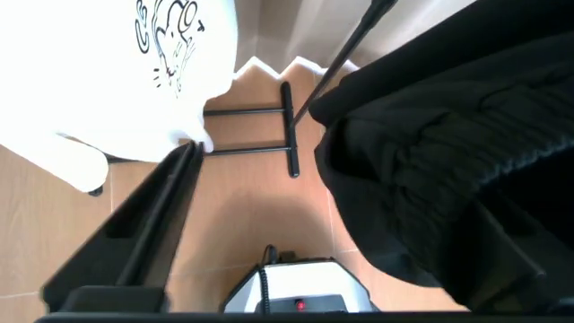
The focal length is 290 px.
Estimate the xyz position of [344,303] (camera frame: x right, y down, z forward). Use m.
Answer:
(0.174, 0.430, 0.901)

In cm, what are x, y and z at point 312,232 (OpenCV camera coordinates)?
(9.7, 27.1, 115.5)

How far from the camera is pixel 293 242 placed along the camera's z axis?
1.13 m

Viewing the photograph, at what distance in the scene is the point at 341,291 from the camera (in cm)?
90.2

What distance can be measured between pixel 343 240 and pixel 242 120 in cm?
62.7

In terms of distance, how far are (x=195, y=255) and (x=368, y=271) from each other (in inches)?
26.38

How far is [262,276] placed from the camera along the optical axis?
84.6cm

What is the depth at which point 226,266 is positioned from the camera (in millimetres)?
1074

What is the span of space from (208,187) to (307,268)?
478mm

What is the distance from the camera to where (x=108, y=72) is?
312mm

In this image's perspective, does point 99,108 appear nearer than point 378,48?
Yes

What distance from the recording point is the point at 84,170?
13.28 inches

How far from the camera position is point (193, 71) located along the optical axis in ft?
1.98

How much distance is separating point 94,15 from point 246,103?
936 millimetres

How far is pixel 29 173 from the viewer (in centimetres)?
102.4

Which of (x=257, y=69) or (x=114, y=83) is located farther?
(x=257, y=69)

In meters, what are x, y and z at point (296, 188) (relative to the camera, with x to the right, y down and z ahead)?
(0.034, 0.100, 1.173)

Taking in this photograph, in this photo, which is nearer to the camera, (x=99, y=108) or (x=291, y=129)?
(x=99, y=108)

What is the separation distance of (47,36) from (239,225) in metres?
0.94

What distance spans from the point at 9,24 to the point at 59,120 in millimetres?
95

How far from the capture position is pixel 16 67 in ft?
0.70
